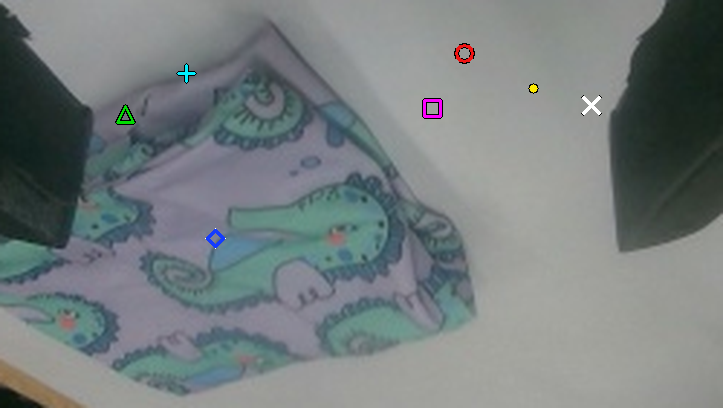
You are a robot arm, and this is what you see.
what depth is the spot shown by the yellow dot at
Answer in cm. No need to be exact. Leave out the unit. 20
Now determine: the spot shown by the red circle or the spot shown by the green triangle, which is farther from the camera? spot shown by the green triangle
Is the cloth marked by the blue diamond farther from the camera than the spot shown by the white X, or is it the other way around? cloth marked by the blue diamond
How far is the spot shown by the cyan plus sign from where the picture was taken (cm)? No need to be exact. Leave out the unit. 23
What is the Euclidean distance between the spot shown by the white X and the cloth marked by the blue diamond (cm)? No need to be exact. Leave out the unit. 14
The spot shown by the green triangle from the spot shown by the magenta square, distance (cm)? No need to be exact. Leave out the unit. 11
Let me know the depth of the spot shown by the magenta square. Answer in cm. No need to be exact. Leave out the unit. 21
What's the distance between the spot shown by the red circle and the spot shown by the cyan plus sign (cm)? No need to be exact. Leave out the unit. 10
